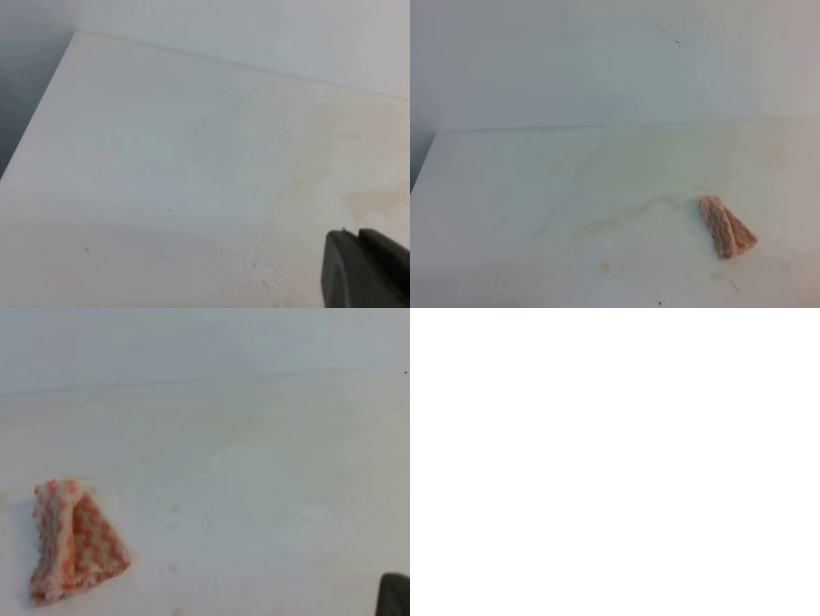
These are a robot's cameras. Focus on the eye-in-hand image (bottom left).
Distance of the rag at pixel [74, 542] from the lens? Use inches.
13.8 inches
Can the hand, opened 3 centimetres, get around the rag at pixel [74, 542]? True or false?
false
